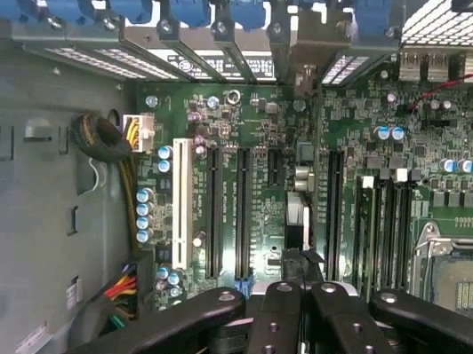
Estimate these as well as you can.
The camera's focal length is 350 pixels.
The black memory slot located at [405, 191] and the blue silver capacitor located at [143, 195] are 18 cm apart.
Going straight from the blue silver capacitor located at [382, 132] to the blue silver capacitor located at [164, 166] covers 15 cm.
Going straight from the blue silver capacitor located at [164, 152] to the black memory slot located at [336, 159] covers 11 cm.
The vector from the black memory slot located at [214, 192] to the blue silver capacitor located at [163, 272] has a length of 7 cm.
